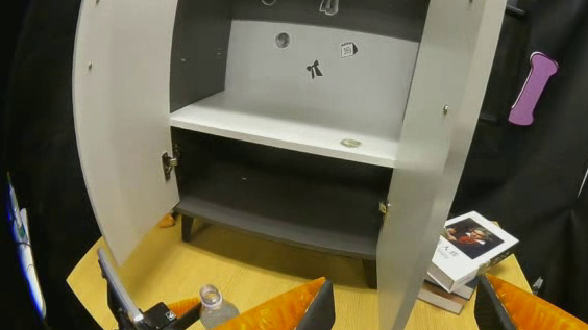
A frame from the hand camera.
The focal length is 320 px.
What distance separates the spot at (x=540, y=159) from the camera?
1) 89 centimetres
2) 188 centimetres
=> 1) 89 centimetres
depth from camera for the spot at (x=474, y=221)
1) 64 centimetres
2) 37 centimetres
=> 1) 64 centimetres
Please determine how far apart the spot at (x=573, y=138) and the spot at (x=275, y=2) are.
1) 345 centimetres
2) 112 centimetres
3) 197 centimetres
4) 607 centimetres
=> 2) 112 centimetres
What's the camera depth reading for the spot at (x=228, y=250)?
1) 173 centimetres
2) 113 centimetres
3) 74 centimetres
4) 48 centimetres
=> 3) 74 centimetres
